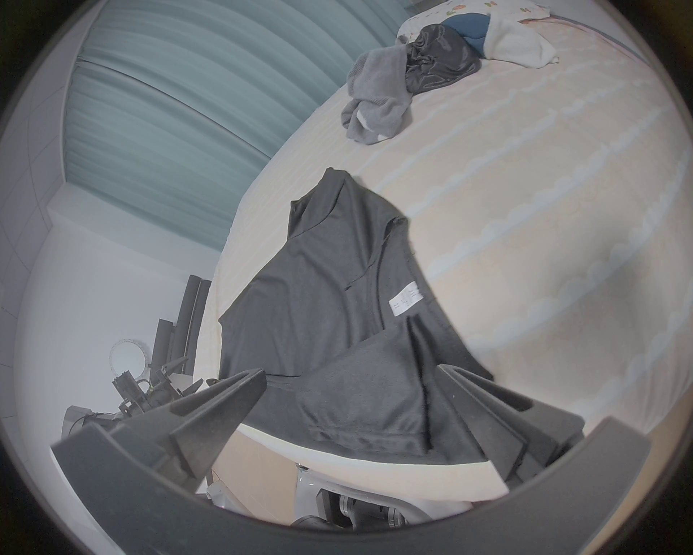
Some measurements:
What's the straight distance from point (467, 210) over to point (205, 329) in centimeters? A rough figure will do.
101
What's the straight distance from point (388, 188) over to point (273, 360) in centimeters? A rough figure will do.
32
What's the straight distance from point (283, 297) over to point (369, 227) in centimeters? A rough figure will do.
19
Which is farther out, point (205, 329) or point (283, 297)?
point (205, 329)
Please tell me the depth of point (369, 227) as seen from the camera. (in centimeters) A rough figure will do.
23
